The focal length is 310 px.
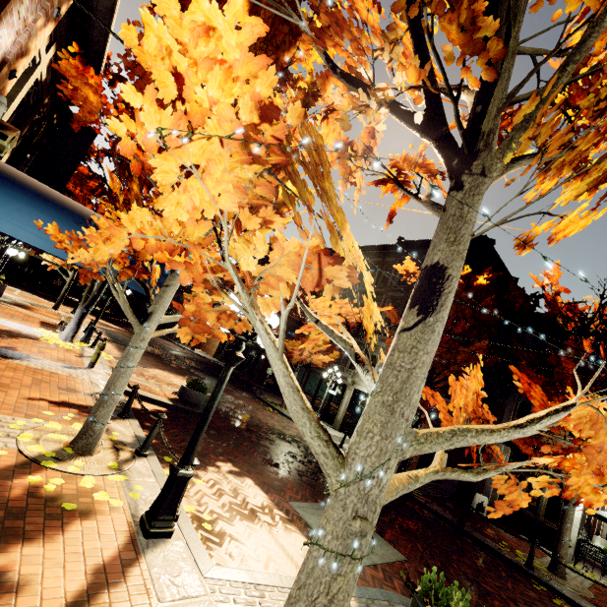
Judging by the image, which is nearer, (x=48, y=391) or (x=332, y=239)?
(x=332, y=239)

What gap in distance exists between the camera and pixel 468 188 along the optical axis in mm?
2195

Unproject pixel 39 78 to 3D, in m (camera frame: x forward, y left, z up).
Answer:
(6.39, 5.25, 4.49)

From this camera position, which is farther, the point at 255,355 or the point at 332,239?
the point at 255,355

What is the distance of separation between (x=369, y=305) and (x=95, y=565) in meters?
4.10

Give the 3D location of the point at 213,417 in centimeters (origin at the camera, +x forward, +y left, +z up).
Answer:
(1188, 337, -431)

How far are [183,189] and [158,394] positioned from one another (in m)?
11.8

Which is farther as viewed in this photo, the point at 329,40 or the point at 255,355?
the point at 255,355

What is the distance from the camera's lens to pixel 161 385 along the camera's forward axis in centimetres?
1360

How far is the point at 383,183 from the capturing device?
3.38 metres

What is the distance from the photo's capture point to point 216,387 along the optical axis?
4.67 meters

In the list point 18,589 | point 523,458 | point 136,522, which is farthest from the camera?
point 523,458

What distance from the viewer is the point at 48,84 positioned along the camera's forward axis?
718 centimetres

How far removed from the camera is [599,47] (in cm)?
229

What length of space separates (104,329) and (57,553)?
77.9ft

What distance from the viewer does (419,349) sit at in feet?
6.43

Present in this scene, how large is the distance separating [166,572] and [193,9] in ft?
16.6

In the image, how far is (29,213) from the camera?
19.4 feet

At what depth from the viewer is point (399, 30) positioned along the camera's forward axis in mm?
2427

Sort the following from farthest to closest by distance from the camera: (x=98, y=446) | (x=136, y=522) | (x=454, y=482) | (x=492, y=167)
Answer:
(x=454, y=482) > (x=98, y=446) > (x=136, y=522) > (x=492, y=167)

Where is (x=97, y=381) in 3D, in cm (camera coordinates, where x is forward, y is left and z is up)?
(992, 644, -244)

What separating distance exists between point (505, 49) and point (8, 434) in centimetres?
777

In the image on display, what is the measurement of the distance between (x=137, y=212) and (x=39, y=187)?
274 inches
